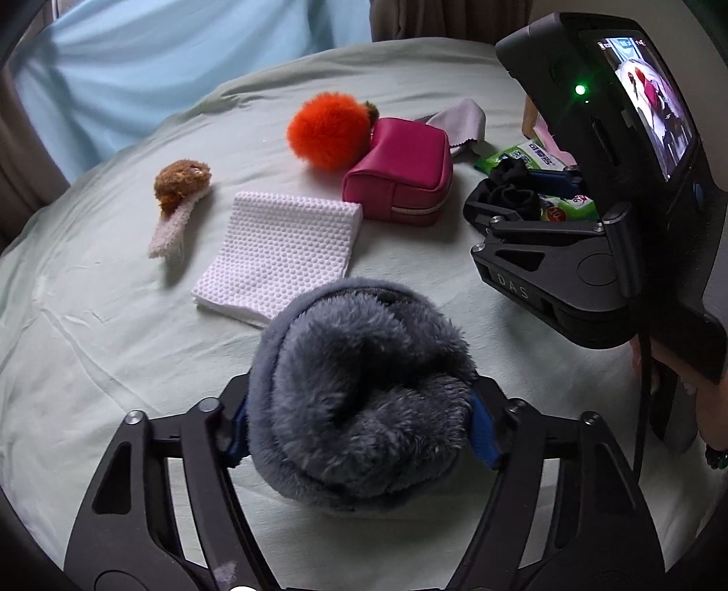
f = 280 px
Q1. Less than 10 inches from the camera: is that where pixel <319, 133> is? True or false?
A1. true

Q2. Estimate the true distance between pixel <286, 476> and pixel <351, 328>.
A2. approx 2.0 inches

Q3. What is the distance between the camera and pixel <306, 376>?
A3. Close to 2.8 inches.

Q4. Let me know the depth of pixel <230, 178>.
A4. It's roughly 10.1 inches from the lens.

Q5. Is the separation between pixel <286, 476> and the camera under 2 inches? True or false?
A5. false

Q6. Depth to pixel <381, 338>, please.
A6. Roughly 3.1 inches from the viewpoint.

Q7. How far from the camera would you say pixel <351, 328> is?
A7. I'd say 3.0 inches.

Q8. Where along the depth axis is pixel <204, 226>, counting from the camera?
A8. Around 8.6 inches.

